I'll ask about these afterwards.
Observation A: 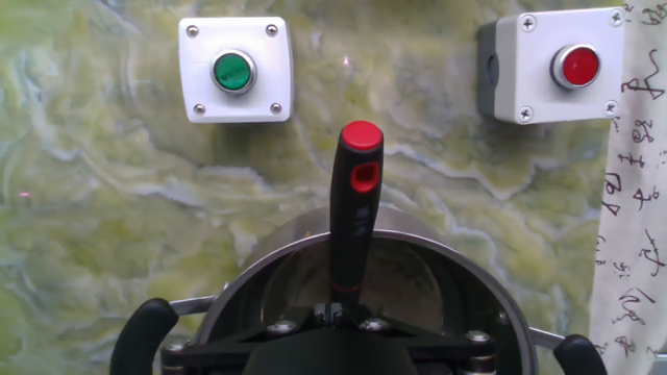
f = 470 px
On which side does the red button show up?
right
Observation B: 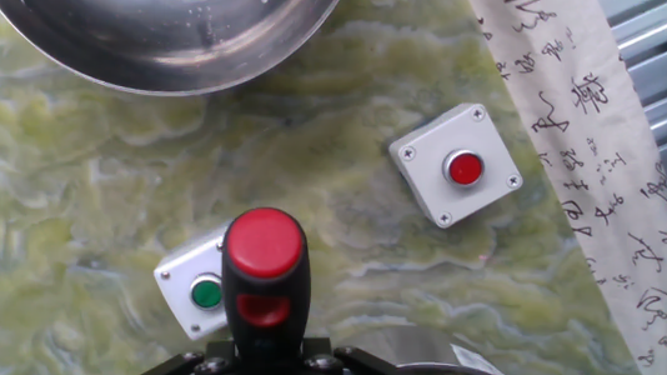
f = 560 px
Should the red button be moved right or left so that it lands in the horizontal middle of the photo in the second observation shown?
left
